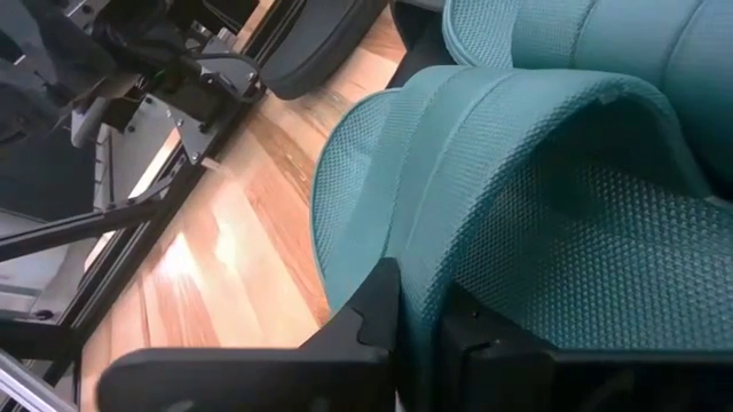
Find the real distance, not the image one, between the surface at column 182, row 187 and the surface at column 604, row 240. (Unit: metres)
0.444 m

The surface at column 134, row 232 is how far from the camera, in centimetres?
46.2 cm

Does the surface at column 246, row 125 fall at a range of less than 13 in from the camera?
no

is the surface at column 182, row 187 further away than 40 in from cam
no

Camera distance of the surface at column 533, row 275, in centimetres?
10.4 cm

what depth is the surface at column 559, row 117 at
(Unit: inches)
3.0 in

